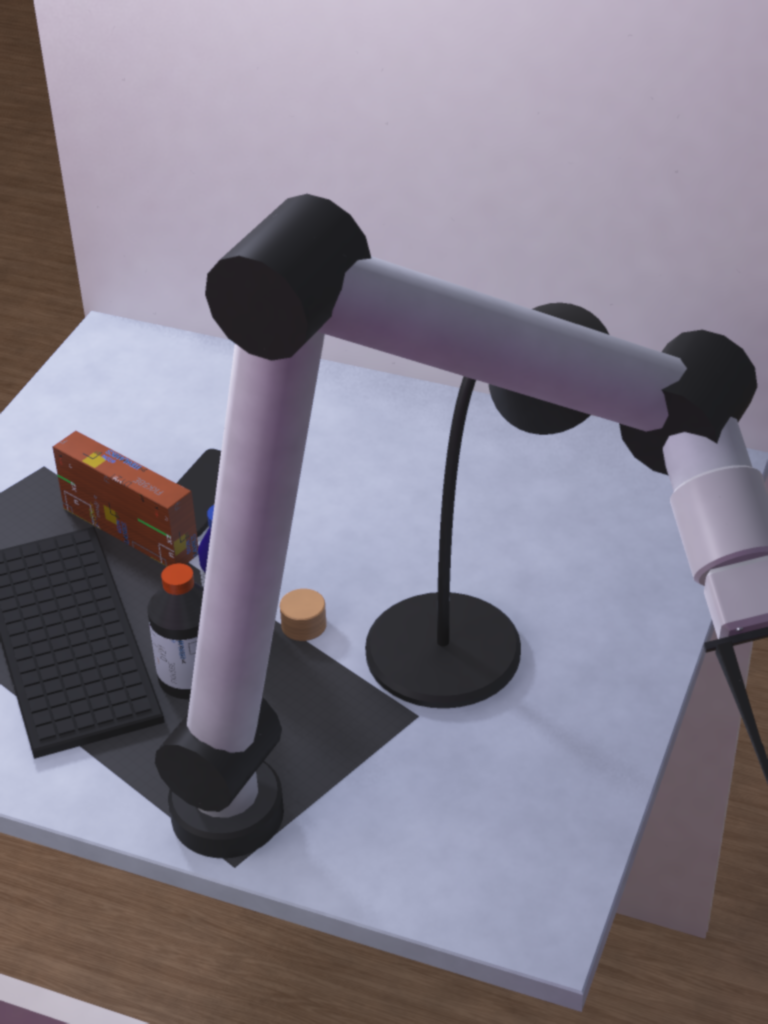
Q: Which lies at the greater depth: the box at x=126, y=499 or the point at x=693, y=377?
A: The box at x=126, y=499
Q: what is distance of the point at x=154, y=539 to the camera
Give it in m.
A: 1.91 meters
Q: the depth at the keyboard at x=71, y=645? Give it in m.
A: 1.82 meters
Q: Need depth of the point at x=468, y=674 from the camera. Give it in m.
A: 1.77 meters
Q: What's the camera depth reading for the point at x=10, y=365? Give it in m.
A: 3.79 meters
Q: What distance separates the box at x=126, y=499 from the bottle at x=175, y=629? Give it in m.
A: 0.24 meters
Q: What's the camera depth reading for the cylinder at x=303, y=614? Give it in m.
A: 1.82 meters
Q: Compute the depth of the bottle at x=175, y=629 in camera coordinates. Give it in m.
A: 1.71 meters
